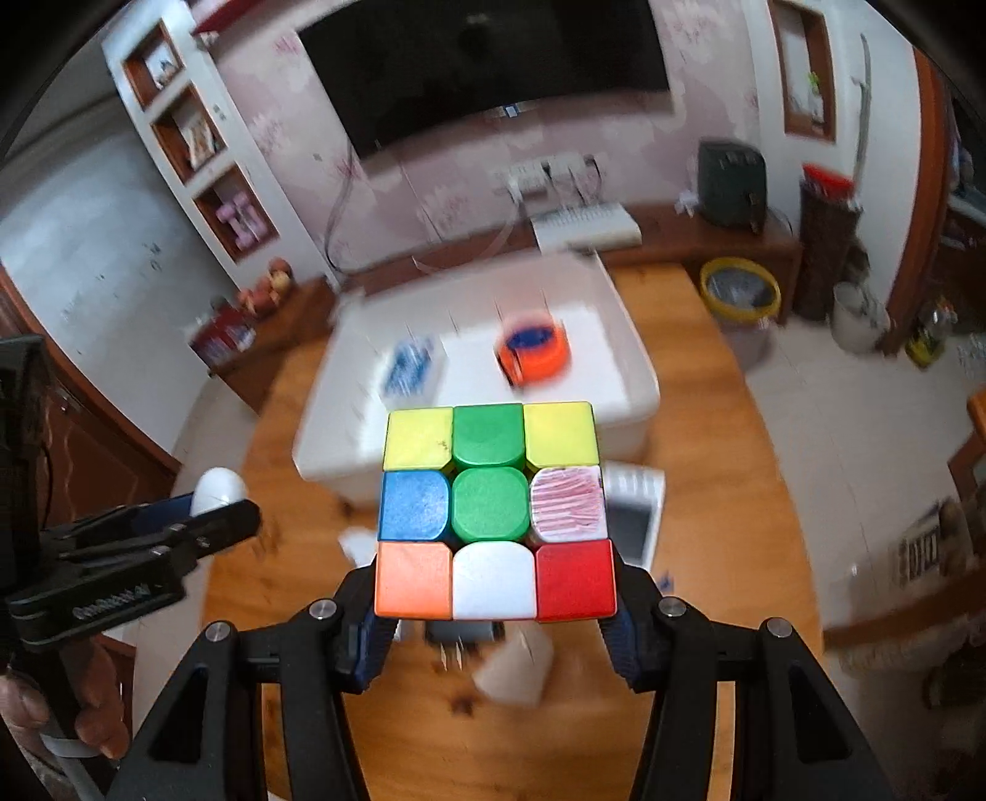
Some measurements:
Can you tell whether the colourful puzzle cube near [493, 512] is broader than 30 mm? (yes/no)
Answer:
yes
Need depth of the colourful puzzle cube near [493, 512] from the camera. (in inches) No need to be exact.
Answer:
3 in
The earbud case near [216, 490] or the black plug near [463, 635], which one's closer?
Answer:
the earbud case
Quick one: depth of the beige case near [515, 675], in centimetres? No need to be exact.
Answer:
22 cm
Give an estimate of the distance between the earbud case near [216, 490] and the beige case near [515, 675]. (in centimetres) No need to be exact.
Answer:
21 cm
